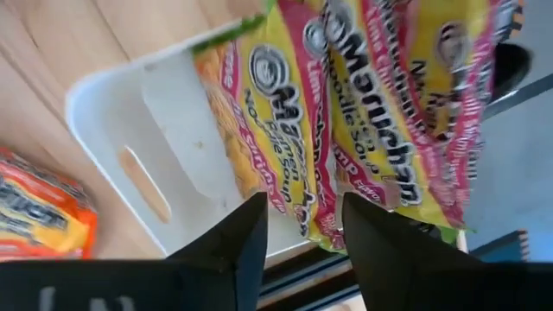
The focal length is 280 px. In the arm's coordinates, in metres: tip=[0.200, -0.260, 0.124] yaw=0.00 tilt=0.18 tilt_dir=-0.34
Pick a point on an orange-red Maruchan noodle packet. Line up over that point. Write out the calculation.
Orange-red Maruchan noodle packet: at (47, 212)
Spot straight below the gripper: (290, 169)
Gap right in the image ≈ -0.167 m
Gap up in the image ≈ -0.059 m
Image right, in the arm's axes = (cos(yaw), sin(yaw)) = (cos(0.00), sin(0.00)) = (1.000, 0.000)
Image up, in the arm's axes = (-sin(yaw), cos(yaw)) = (0.000, 1.000)
Move = gap right × image right + gap up × image up = -0.167 × (1.000, 0.000) + (-0.059) × (0.000, 1.000) = (-0.167, -0.059) m
New position = tip + move = (0.200, -0.260) + (-0.167, -0.059) = (0.033, -0.319) m
Distance to move = √((-0.167)² + (-0.059)²) = 0.177 m
Already lined up (within 0.02 m)? 0.177 ≥ 0.02, so no
